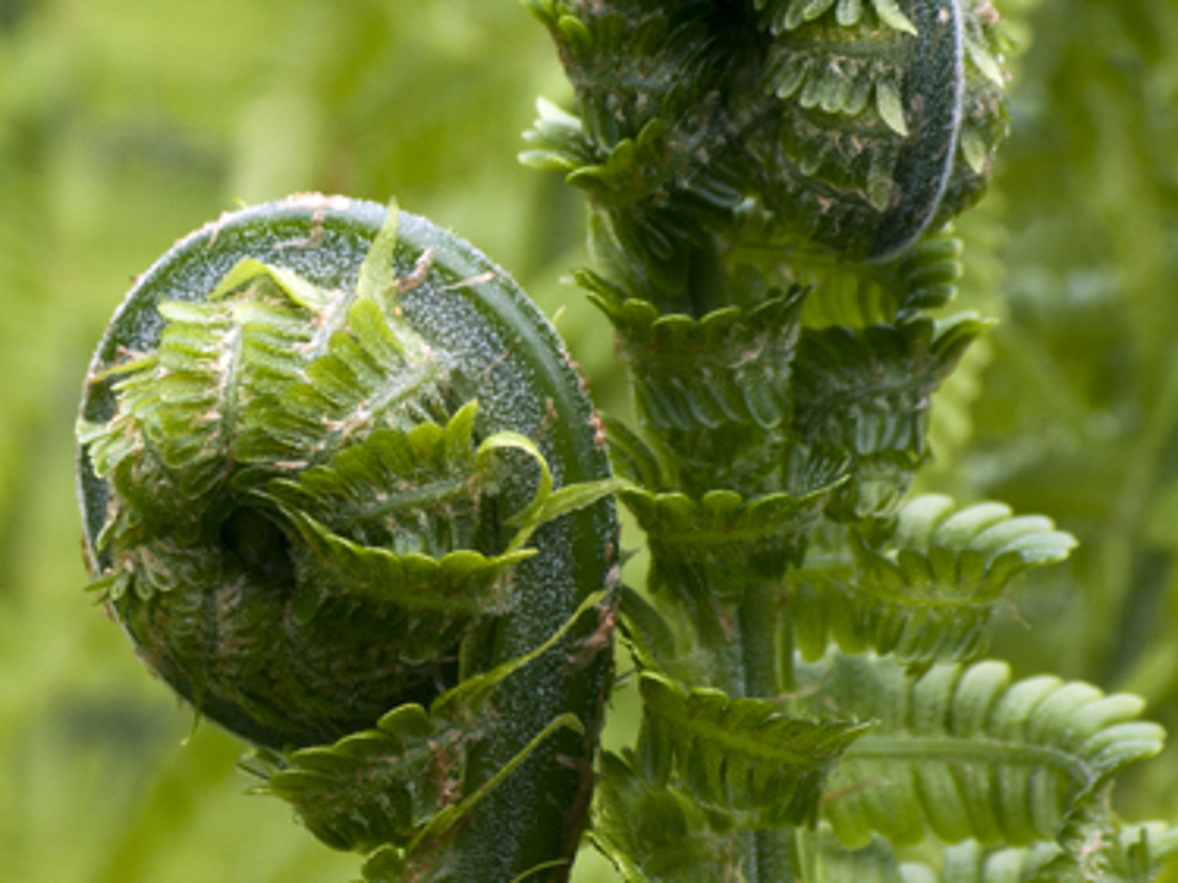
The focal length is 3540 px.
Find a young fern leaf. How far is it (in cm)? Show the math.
Location: (972, 752)
Edges: (840, 762), (1163, 740)
Span in pixels = sqrt((1163 - 840)**2 + (762 - 740)**2) = 324 px
Real span ~ 2.6 cm
Depth = focal length * real span / span in pixels = 3540 * 2.6 / 324 = 28.4 cm
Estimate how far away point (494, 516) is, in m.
0.26
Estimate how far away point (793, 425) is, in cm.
27.3
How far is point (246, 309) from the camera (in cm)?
25.9
